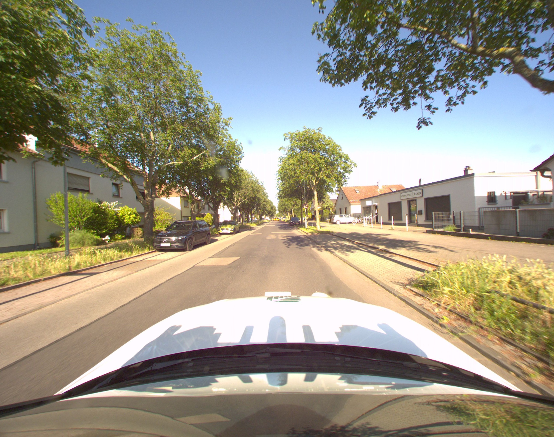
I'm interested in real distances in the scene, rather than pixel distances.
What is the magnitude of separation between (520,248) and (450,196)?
29.8 ft

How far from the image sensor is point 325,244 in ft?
38.4

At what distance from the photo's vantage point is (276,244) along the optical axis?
11.9 m

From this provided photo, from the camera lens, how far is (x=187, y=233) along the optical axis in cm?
1160

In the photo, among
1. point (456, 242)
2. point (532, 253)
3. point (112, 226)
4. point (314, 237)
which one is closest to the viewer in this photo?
point (532, 253)

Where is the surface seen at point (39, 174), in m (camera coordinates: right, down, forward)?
(-16.07, -2.84, 13.82)

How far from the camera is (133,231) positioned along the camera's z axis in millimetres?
18849

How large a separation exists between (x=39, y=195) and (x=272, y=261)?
682 inches

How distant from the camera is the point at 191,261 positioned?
8142mm

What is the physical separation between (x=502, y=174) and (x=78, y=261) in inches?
864

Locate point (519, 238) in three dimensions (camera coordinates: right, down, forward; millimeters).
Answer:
(9276, 800, 8070)

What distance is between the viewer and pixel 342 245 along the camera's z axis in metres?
10.9

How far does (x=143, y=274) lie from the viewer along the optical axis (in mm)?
6294

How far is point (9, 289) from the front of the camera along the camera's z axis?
5.13m

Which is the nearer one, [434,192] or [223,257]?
[223,257]

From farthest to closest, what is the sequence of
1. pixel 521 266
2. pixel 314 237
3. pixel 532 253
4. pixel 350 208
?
1. pixel 350 208
2. pixel 314 237
3. pixel 532 253
4. pixel 521 266

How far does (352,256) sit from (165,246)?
9.11 m

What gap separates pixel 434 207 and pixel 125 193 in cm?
2936

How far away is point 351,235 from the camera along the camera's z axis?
48.5ft

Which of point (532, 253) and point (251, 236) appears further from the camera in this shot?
point (251, 236)

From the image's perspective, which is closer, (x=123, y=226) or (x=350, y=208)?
(x=123, y=226)

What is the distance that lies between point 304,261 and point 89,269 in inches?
298

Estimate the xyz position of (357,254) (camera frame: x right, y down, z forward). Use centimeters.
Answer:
(302, 144, 813)
